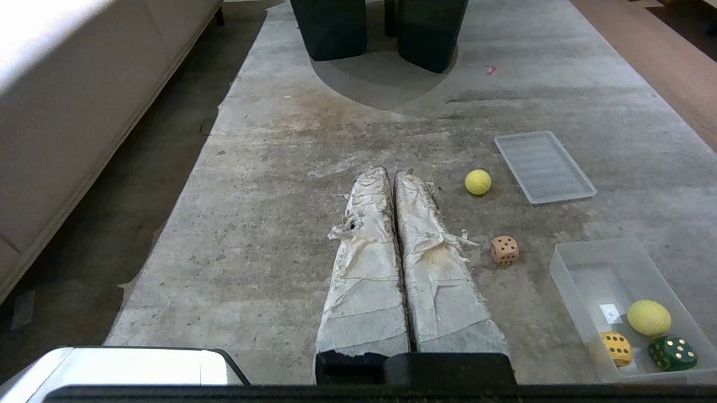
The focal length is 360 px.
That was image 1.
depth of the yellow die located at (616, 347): 0.642m
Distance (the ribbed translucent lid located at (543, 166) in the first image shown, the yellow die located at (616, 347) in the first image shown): 0.527m
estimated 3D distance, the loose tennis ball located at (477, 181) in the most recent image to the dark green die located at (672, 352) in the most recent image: 0.503m
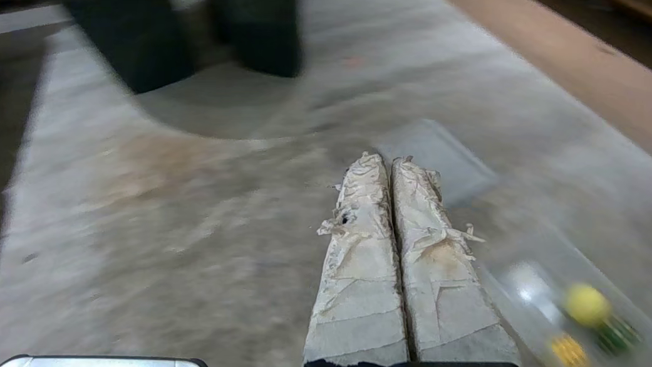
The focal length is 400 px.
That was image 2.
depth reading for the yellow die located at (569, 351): 0.615m
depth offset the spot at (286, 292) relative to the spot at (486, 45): -0.557m
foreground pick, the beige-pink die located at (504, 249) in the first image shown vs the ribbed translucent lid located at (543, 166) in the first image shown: the beige-pink die
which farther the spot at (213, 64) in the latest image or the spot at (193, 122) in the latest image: the spot at (213, 64) in the latest image
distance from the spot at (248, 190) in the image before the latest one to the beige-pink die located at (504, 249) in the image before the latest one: 0.691m
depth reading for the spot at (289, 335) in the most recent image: 0.748m
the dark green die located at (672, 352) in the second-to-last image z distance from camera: 0.632m
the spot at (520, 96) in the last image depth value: 1.154m
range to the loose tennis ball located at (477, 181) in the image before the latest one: 0.929m
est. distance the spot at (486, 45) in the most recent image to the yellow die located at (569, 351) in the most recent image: 1.071m
